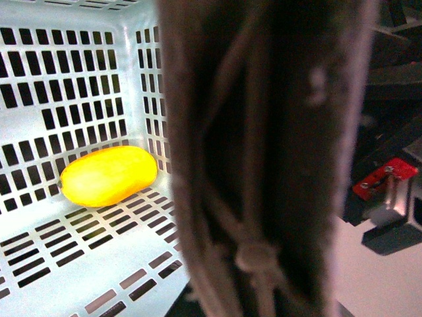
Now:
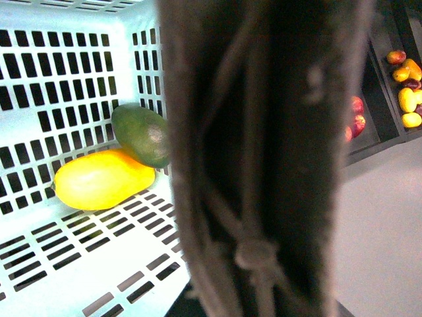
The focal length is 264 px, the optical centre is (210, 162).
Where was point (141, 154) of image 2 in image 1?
moved
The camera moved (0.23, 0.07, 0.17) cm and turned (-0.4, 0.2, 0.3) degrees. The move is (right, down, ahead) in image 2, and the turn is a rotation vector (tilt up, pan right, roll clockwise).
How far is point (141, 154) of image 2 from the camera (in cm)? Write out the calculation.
Match in image 1: it moved, so can't triangulate
Depth: about 26.6 cm
